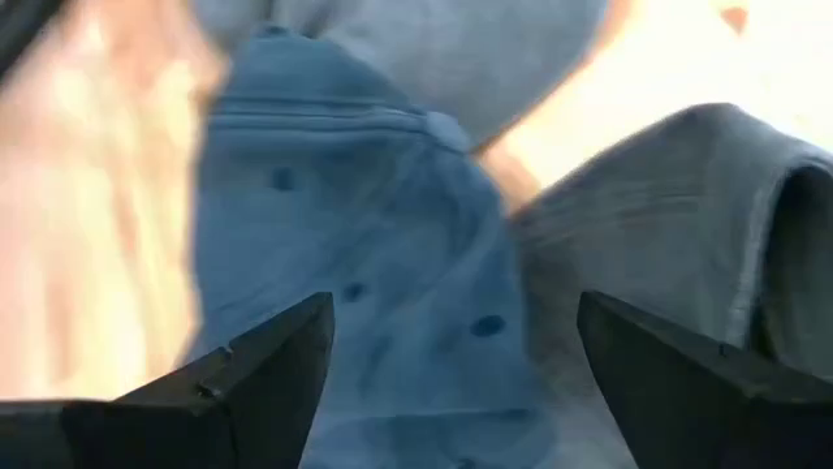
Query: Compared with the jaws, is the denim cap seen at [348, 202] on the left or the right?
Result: left
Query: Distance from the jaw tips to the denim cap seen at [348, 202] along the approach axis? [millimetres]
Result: 54 millimetres
